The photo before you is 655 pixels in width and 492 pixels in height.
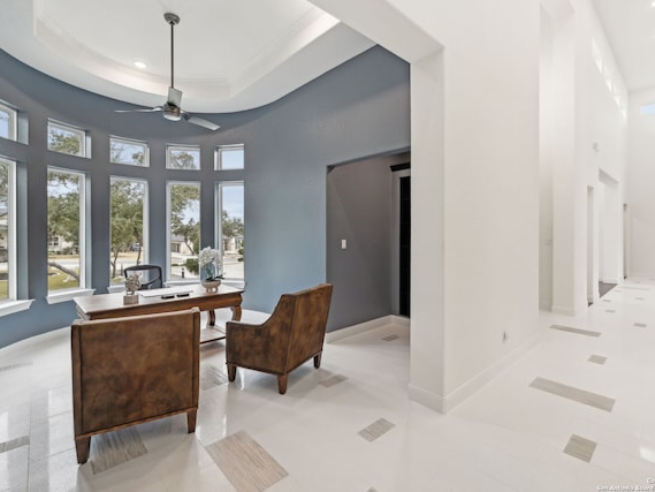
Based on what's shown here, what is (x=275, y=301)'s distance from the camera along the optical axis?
5057mm

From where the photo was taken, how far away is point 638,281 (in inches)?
334

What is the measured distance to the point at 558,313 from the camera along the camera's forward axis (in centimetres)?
533

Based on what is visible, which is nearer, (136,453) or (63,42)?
(136,453)

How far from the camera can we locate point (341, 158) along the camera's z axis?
4039 mm

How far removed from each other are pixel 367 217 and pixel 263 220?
1.73m

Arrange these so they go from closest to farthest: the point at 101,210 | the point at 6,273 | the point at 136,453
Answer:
the point at 136,453, the point at 6,273, the point at 101,210

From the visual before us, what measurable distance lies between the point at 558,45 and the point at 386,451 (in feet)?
21.1

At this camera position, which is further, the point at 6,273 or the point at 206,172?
the point at 206,172

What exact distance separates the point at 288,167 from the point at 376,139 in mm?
1682

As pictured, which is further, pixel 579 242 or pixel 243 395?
pixel 579 242

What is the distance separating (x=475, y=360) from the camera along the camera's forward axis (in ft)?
9.23

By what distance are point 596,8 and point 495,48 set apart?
5327 mm

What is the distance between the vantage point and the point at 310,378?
10.2ft

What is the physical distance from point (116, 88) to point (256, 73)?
204 cm

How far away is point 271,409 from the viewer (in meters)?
2.58

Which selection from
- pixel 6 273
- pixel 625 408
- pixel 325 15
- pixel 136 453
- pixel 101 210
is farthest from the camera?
pixel 101 210

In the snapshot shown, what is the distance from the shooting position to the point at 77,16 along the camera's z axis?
11.7ft

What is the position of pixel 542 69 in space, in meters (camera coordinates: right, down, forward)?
(3.66, -2.99, 5.63)

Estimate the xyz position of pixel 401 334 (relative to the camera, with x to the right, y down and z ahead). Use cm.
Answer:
(100, 120, 449)

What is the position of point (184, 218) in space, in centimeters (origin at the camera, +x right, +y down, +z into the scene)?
(-260, -50, 601)

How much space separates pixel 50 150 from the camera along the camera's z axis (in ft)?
14.9

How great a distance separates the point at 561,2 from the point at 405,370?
5775 millimetres
